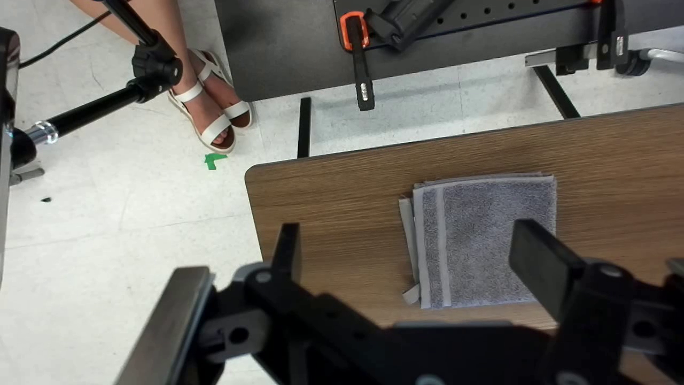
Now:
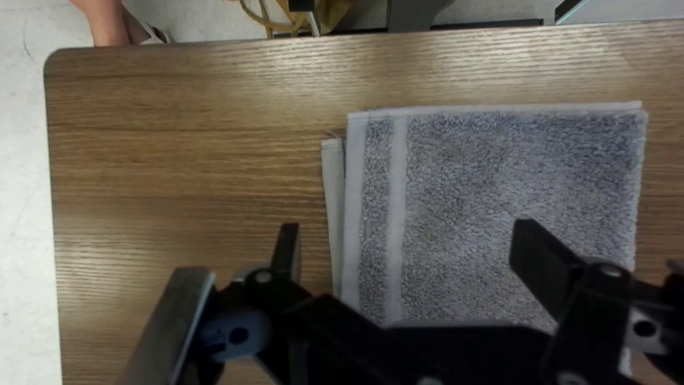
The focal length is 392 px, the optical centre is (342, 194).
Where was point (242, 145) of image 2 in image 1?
[356, 205]
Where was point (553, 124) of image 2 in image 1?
[514, 187]
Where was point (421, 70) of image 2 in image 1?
[447, 159]
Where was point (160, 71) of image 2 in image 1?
[308, 173]
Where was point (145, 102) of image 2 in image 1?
[302, 190]
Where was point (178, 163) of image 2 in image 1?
[323, 217]
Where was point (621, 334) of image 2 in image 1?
on the gripper
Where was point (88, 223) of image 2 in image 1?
hidden
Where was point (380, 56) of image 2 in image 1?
[424, 154]
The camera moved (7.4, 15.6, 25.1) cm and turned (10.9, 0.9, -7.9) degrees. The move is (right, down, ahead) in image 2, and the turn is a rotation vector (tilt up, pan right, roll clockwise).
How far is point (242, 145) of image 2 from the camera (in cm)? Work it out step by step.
In image 1: (356, 205)
Lens distortion: small
Without the rotation = (356, 205) rotated by (-10.9, -0.9, 7.9) degrees = (343, 282)
Parallax in y = 282 − 145 = 137 px
Pixels from centre = 282 − 194 = 88 px
Depth = (focal length × move down − pixels from centre × move ahead) / parallax = (392 × 15.6 − 88 × 25.1) / 137 = (6115.2 − 2208.8) / 137 = 3906.4 / 137 = 28.5 cm
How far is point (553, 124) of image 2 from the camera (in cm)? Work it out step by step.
In image 1: (514, 187)
Lens distortion: small
Without the rotation = (514, 187) rotated by (-10.9, -0.9, 7.9) degrees = (504, 286)
Parallax in y = 286 − 124 = 162 px
Pixels from centre = 286 − 194 = 92 px
Depth = (focal length × move down − pixels from centre × move ahead) / parallax = (392 × 15.6 − 92 × 25.1) / 162 = (6115.2 − 2309.2) / 162 = 3806 / 162 = 23.5 cm
